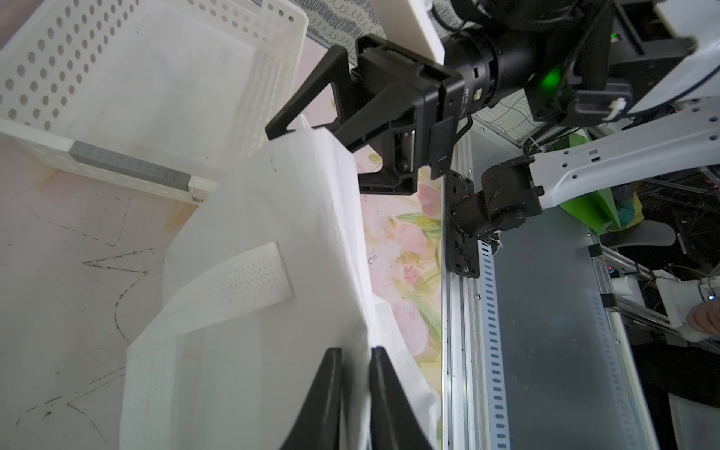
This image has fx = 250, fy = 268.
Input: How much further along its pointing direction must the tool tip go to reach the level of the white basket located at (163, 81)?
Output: 29.9 cm
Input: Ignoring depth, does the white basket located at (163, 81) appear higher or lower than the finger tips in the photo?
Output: higher
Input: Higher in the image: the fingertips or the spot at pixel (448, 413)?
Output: the fingertips
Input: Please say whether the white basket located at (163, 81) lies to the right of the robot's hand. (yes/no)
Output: no
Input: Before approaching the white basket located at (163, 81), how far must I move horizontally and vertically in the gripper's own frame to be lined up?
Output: left by 24.4 cm; up by 8.9 cm
